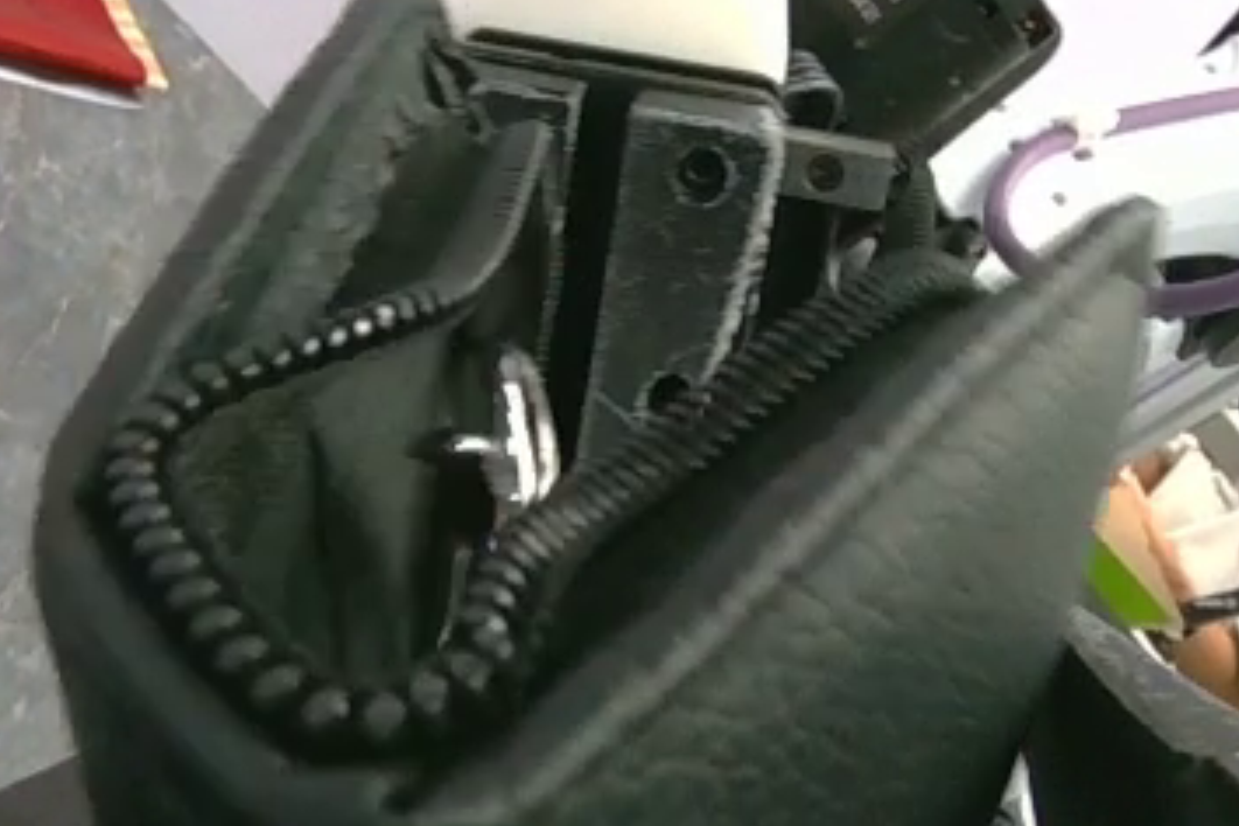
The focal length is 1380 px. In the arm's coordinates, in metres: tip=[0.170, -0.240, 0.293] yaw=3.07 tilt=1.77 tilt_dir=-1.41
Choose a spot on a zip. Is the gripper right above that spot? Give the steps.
Zip: pixel (460, 691)
Spot straight below the gripper: below the image
Error right in the image ≈ -0.046 m
Error up in the image ≈ -0.067 m (measured parallel to the ground, though from here the point appears above the landing spot)
Image right, in the arm's axes = (cos(yaw), sin(yaw)) = (cos(3.07), sin(3.07)) = (-0.997, 0.072)
Image up, in the arm's axes = (-sin(yaw), cos(yaw)) = (-0.072, -0.997)
Move = error right × image right + error up × image up = -0.046 × (-0.997, 0.072) + (-0.067) × (-0.072, -0.997) = (0.051, 0.063) m
Goal = tip + move = (0.170, -0.240) + (0.051, 0.063) = (0.221, -0.177) m
Length of the move = √(0.051² + 0.063²) = 0.081 m
Lined up (within 0.02 m)? 0.081 ≥ 0.02, so no
